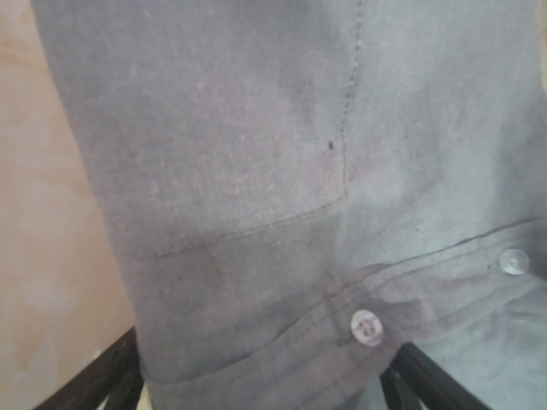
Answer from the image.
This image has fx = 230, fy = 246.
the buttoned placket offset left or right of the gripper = 4 cm to the right.
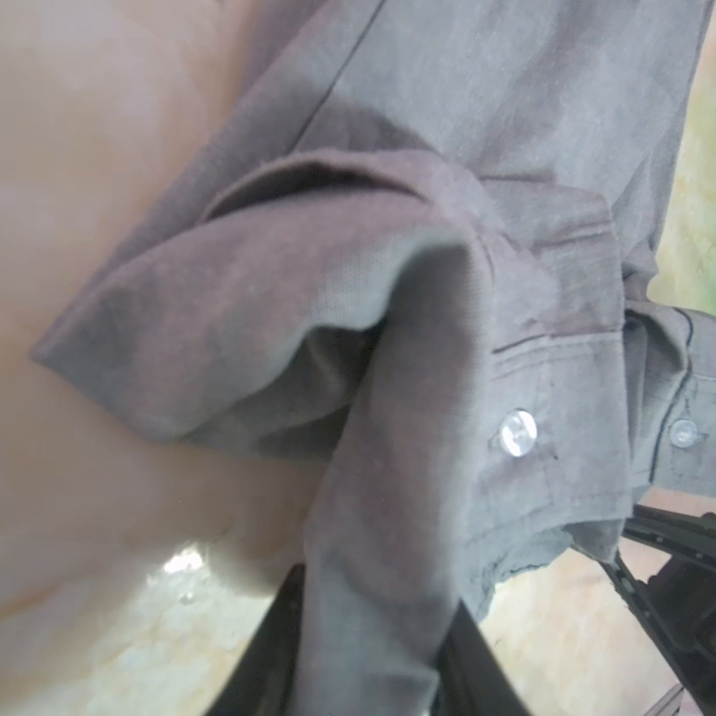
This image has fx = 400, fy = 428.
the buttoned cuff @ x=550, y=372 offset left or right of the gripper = 5 cm to the right.
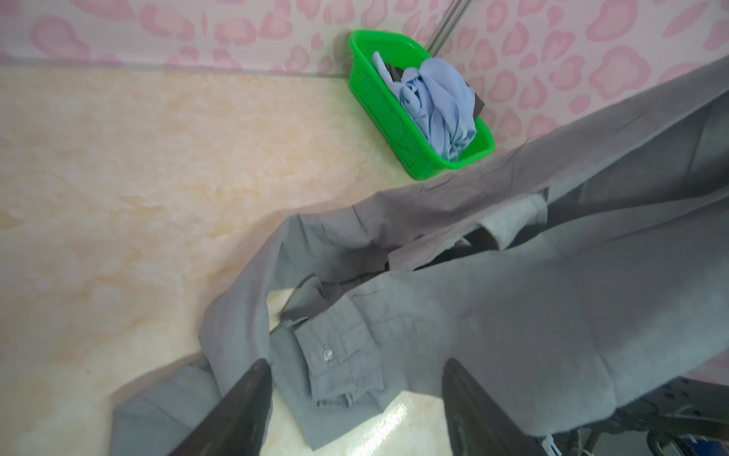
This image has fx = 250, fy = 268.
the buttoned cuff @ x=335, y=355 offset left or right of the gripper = 2 cm to the left.
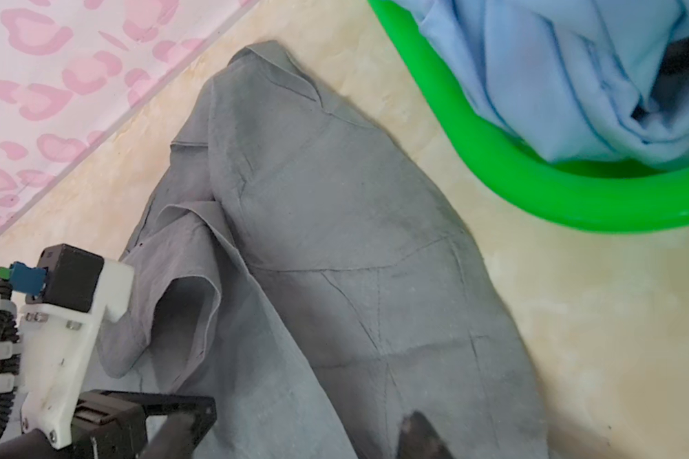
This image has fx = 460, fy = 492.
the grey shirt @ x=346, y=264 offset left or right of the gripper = 4 cm to the right.
